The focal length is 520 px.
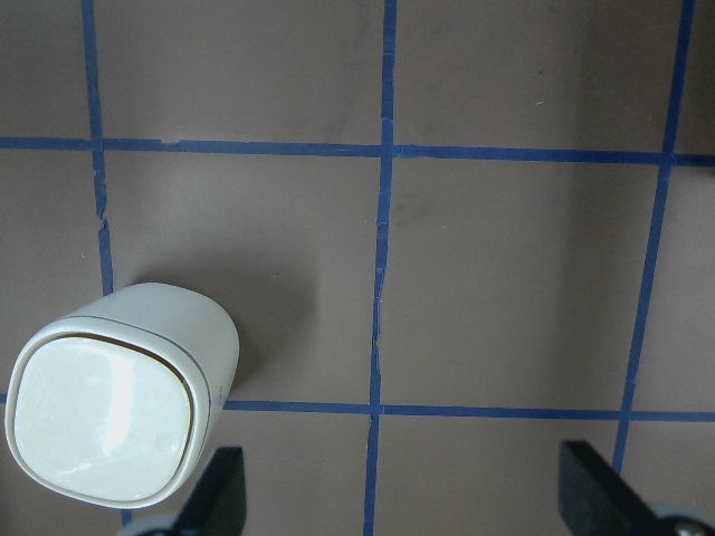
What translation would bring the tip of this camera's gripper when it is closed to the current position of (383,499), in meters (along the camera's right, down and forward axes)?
(0.008, 0.172, 0.349)

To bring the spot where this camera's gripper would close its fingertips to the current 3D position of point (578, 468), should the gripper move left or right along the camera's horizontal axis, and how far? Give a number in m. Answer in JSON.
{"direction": "right", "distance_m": 0.044}

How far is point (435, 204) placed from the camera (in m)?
0.442

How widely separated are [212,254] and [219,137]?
3.93 inches

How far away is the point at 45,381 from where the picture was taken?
33.4cm

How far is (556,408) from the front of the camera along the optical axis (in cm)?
48.5

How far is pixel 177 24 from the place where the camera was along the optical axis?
0.409 meters

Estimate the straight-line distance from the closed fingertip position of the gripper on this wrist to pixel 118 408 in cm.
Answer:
25.0

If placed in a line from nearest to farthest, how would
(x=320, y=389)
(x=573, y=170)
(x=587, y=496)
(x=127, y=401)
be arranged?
1. (x=587, y=496)
2. (x=127, y=401)
3. (x=573, y=170)
4. (x=320, y=389)

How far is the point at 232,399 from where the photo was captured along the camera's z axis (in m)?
0.485

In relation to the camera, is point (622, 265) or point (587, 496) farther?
point (622, 265)

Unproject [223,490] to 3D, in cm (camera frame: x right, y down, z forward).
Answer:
(-3.4, 5.4, 12.3)

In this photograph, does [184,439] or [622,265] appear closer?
[184,439]

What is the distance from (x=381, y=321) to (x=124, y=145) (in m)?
0.266

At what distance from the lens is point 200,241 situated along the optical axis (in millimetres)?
451

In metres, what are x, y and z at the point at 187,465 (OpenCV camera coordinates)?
(-0.120, 0.136, 0.350)

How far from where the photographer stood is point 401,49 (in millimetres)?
413

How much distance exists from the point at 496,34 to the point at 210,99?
23.6cm

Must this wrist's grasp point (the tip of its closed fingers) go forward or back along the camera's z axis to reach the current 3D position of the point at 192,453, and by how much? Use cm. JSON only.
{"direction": "forward", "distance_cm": 19.0}

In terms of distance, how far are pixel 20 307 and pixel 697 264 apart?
60.5 cm

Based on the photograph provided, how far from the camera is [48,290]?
18.16 inches

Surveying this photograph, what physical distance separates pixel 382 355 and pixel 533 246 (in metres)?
0.166

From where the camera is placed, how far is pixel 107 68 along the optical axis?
1.363 ft

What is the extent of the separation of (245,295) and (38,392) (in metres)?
0.174

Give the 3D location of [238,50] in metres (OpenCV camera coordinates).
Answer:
(-0.101, -0.172, 0.414)

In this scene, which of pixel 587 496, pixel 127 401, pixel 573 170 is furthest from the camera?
pixel 573 170

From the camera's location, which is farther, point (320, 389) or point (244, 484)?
point (320, 389)
